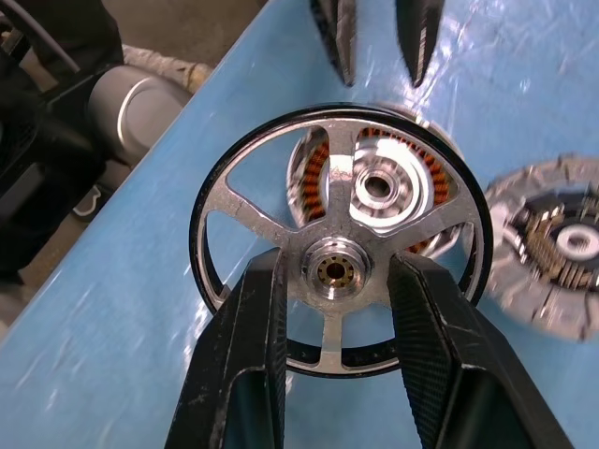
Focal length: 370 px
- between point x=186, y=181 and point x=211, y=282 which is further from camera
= point x=186, y=181
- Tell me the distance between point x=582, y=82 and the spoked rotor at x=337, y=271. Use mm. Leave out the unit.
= 279
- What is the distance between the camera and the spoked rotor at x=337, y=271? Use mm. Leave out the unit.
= 101
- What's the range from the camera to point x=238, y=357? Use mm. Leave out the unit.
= 62
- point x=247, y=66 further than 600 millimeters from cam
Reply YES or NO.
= NO
